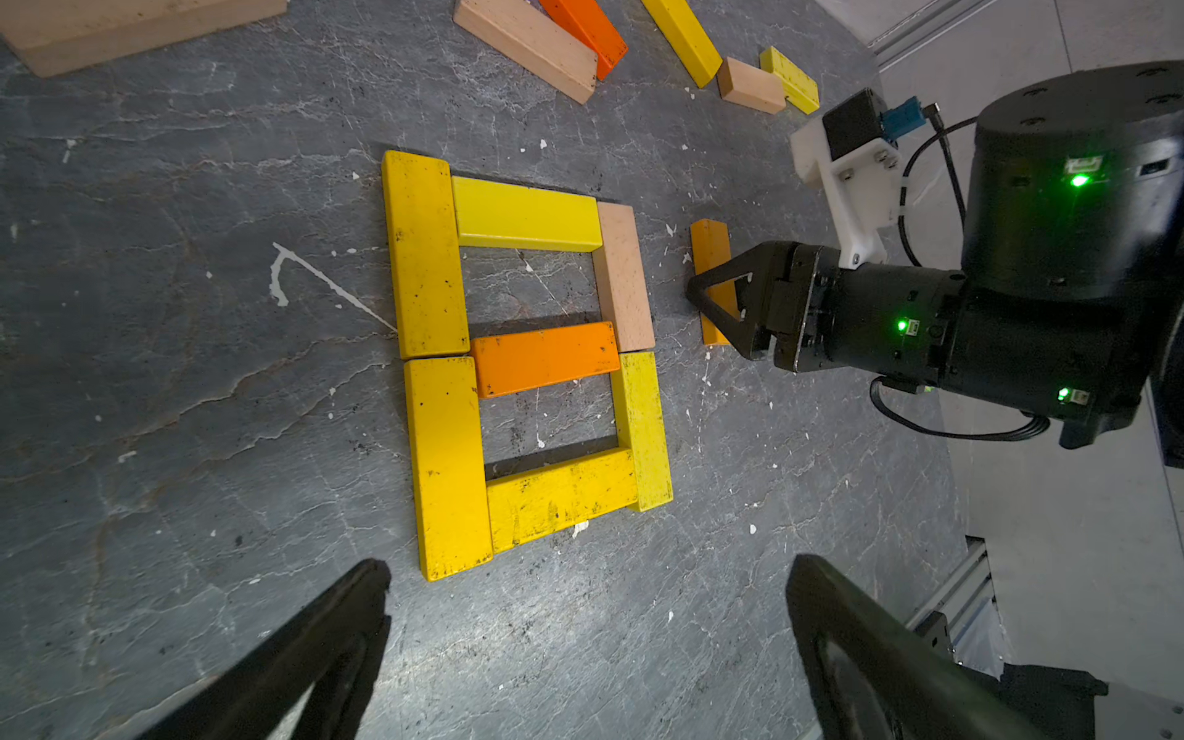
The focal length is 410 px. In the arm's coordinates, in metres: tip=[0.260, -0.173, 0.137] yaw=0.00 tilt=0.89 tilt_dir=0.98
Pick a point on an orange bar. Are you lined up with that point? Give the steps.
Orange bar: at (524, 361)
Going straight down, the gripper lands at: (452, 527)
Gap right in the picture ≈ 0.030 m
Gap up in the picture ≈ 0.073 m
Picture right, in the arm's axes = (cos(yaw), sin(yaw)) = (cos(0.00), sin(0.00)) = (1.000, 0.000)
Picture up, in the arm's axes = (-sin(yaw), cos(yaw)) = (0.000, 1.000)
Move = gap right · picture right + gap up · picture up = 0.030 · (1.000, 0.000) + 0.073 · (0.000, 1.000) = (0.030, 0.073) m
Goal = tip + move = (0.260, -0.173) + (0.030, 0.073) = (0.290, -0.100) m
Length of the move = √(0.030² + 0.073²) = 0.079 m
Lined up (within 0.02 m)? 0.079 ≥ 0.02, so no
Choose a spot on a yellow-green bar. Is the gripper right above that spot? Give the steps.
Yellow-green bar: at (515, 217)
Going straight down, the gripper lands at: (452, 527)
Gap right in the picture ≈ 0.021 m
Gap up in the picture ≈ 0.145 m
Picture right, in the arm's axes = (cos(yaw), sin(yaw)) = (cos(0.00), sin(0.00)) = (1.000, 0.000)
Picture up, in the arm's axes = (-sin(yaw), cos(yaw)) = (0.000, 1.000)
Move = gap right · picture right + gap up · picture up = 0.021 · (1.000, 0.000) + 0.145 · (0.000, 1.000) = (0.021, 0.145) m
Goal = tip + move = (0.260, -0.173) + (0.021, 0.145) = (0.281, -0.028) m
Length of the move = √(0.021² + 0.145²) = 0.147 m
Lined up (within 0.02 m)? 0.147 ≥ 0.02, so no
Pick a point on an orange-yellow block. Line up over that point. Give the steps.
Orange-yellow block: at (709, 232)
Going straight down, the gripper lands at: (452, 527)
Gap right in the picture ≈ 0.179 m
Gap up in the picture ≈ 0.184 m
Picture right, in the arm's axes = (cos(yaw), sin(yaw)) = (cos(0.00), sin(0.00)) = (1.000, 0.000)
Picture up, in the arm's axes = (-sin(yaw), cos(yaw)) = (0.000, 1.000)
Move = gap right · picture right + gap up · picture up = 0.179 · (1.000, 0.000) + 0.184 · (0.000, 1.000) = (0.179, 0.184) m
Goal = tip + move = (0.260, -0.173) + (0.179, 0.184) = (0.439, 0.011) m
Length of the move = √(0.179² + 0.184²) = 0.257 m
Already lined up (within 0.02 m)? 0.257 ≥ 0.02, so no
